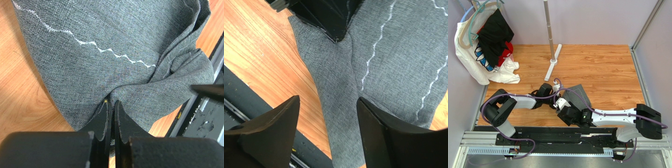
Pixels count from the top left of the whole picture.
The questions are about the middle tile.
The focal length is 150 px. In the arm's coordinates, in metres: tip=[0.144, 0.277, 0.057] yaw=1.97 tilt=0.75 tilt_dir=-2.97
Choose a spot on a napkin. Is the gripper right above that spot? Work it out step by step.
Napkin: at (398, 69)
Where the gripper would land: (324, 95)
Offset right in the picture: about 0.109 m
Offset up in the picture: about 0.025 m
Picture right, in the arm's axes = (cos(yaw), sin(yaw)) = (cos(1.97), sin(1.97)) = (-0.389, 0.921)
Picture up, in the arm's axes = (-sin(yaw), cos(yaw)) = (-0.921, -0.389)
Move = offset right * picture right + offset up * picture up = 0.109 * (-0.389, 0.921) + 0.025 * (-0.921, -0.389) = (-0.065, 0.091) m
Goal = tip + move = (0.144, 0.277) + (-0.065, 0.091) = (0.079, 0.368) m
Distance to move = sqrt((-0.065)^2 + 0.091^2) = 0.112 m
Lined up (within 0.02 m)? 0.112 >= 0.02, so no
